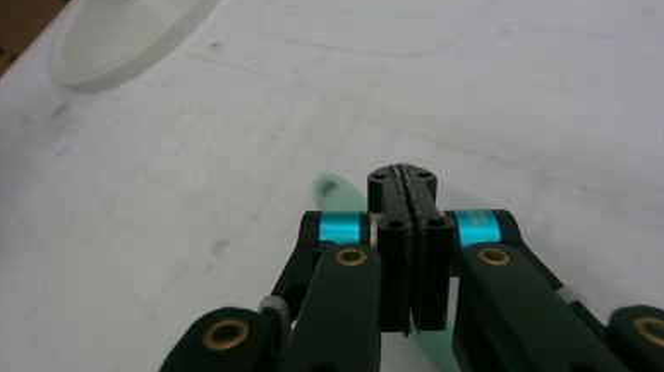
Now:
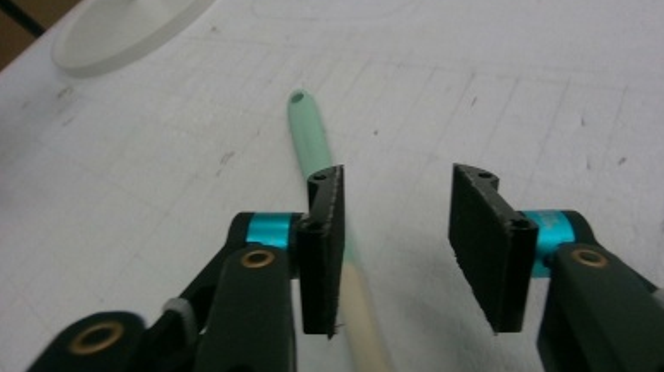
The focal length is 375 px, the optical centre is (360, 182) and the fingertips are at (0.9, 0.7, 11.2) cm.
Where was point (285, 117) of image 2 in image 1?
[292, 201]
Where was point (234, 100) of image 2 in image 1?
[232, 158]
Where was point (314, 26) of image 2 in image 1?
[331, 59]
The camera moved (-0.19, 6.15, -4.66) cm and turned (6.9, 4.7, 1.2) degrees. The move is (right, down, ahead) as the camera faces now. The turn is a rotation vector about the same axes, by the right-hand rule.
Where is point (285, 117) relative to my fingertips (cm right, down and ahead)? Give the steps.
In image 1: (292, 201)
Lens distortion: small
With the camera's turn undone = (292, 201) rotated by (-6.9, -4.7, -1.2) degrees = (259, 249)
Shift in y = 249 - 117 = 132 px
Pixels from centre = 249 - 182 = 67 px
Depth = (focal length * move down - pixels from centre * move ahead) / shift = (375 * 6.15 - 67 * (-4.66)) / 132 = (2306.25 - (-312.22)) / 132 = 2618.47 / 132 = 19.8 cm
Right of the camera = (x - centre x) * depth / focal length = (285 - 360) * 19.8 / 375 = -4.0 cm
Down from the camera = (y - centre y) * depth / focal length = (117 - 182) * 19.8 / 375 = -3.4 cm
Offset = (right, down, depth) - fingertips = (-4.0, -3.4, 19.8) - (0.9, 0.7, 11.2) = (-4.9, -4.1, 8.6) cm
Would closing now pinch that exact spot? no
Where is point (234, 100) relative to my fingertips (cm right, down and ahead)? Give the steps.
In image 1: (232, 158)
Lens distortion: small
With the camera's turn undone = (232, 158) rotated by (-6.9, -4.7, -1.2) degrees = (197, 206)
Shift in y = 206 - 100 = 106 px
Pixels from centre = 206 - 182 = 24 px
Depth = (focal length * move down - pixels from centre * move ahead) / shift = (375 * 6.15 - 24 * (-4.66)) / 106 = (2306.25 - (-111.84)) / 106 = 2418.09 / 106 = 22.8 cm
Right of the camera = (x - centre x) * depth / focal length = (234 - 360) * 22.8 / 375 = -7.7 cm
Down from the camera = (y - centre y) * depth / focal length = (100 - 182) * 22.8 / 375 = -5.0 cm
Offset = (right, down, depth) - fingertips = (-7.7, -5.0, 22.8) - (0.9, 0.7, 11.2) = (-8.6, -5.7, 11.6) cm
Would closing now pinch that exact spot? no
